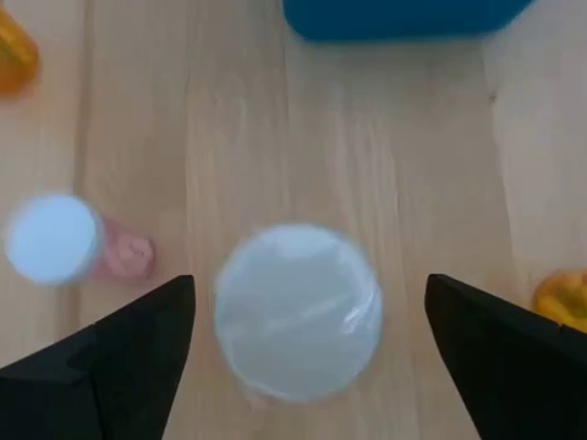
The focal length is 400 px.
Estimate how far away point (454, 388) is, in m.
0.158
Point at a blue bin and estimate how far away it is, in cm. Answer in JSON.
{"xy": [327, 20], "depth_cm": 16.8}
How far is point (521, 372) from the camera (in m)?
0.070
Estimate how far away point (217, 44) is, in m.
0.189
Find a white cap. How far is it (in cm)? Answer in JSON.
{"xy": [55, 227], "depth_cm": 11.2}
